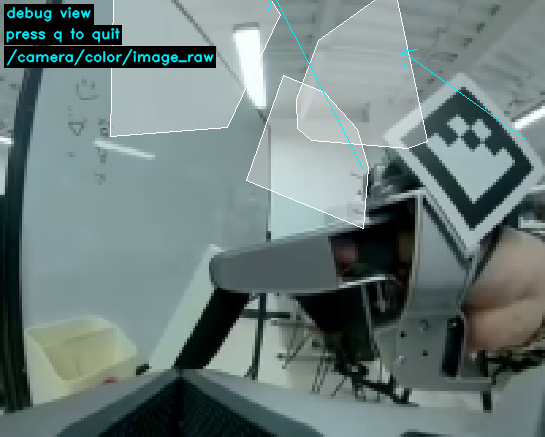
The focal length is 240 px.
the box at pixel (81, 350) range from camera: 21.2 cm.
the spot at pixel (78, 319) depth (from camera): 24.9 cm.
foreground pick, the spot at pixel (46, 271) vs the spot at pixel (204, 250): The spot at pixel (46, 271).
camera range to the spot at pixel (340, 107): 359.0 cm.
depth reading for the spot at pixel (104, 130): 30.8 cm.
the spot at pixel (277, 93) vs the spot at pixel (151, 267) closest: The spot at pixel (151, 267).
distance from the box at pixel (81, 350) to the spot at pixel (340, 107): 400.8 cm.
